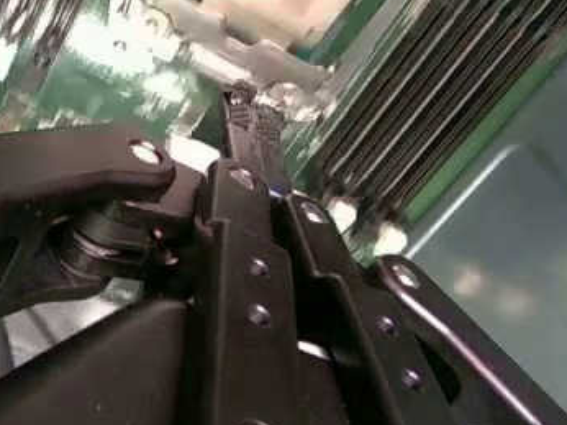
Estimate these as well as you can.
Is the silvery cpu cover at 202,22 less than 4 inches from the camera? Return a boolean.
False
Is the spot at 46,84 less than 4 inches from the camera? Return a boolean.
False
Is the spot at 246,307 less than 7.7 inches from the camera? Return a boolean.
True
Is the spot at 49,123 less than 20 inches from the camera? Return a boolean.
True
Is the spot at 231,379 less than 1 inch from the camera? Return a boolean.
False
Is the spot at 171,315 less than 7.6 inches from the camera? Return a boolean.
True
